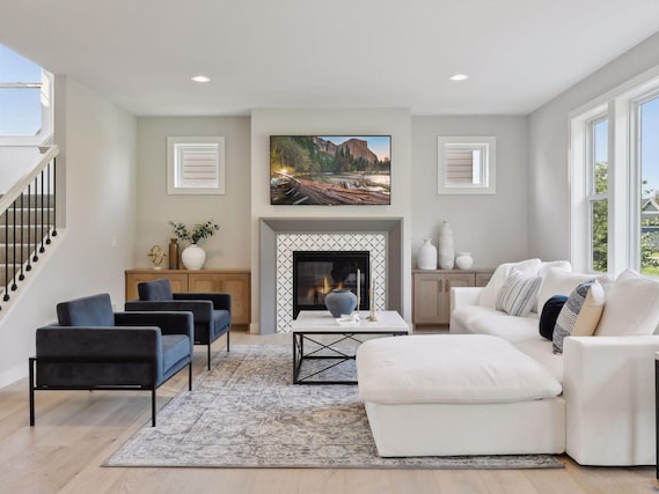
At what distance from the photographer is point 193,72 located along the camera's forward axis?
16.3 feet

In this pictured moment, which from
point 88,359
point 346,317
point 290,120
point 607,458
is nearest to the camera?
point 607,458

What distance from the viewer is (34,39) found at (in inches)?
164

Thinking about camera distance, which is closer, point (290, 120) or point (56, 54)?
point (56, 54)

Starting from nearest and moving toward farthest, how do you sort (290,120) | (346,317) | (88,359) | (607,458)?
(607,458)
(88,359)
(346,317)
(290,120)

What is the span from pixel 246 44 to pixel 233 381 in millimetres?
2660

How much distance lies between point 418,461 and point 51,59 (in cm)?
434

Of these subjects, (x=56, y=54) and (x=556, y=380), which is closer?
(x=556, y=380)

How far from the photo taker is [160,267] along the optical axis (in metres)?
6.71

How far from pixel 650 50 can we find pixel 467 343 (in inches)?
110

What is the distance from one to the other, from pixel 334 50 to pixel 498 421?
10.3 feet

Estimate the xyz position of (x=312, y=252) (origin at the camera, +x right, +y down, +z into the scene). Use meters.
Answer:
(-0.22, 0.07, 6.68)

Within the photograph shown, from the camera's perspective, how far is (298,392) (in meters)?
3.82

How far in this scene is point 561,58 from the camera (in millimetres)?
4588

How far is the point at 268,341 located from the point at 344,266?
141cm

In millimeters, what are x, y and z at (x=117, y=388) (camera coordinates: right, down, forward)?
(-1265, 843, 3199)

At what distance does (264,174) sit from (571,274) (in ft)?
11.8

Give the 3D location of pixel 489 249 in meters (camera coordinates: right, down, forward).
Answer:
(2.04, 0.03, 6.84)

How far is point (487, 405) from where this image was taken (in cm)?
266

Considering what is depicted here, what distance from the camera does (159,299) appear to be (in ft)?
16.3

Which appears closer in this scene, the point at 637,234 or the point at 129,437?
the point at 129,437

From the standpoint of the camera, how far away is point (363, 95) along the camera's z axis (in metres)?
5.77

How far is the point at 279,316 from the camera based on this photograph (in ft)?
21.7
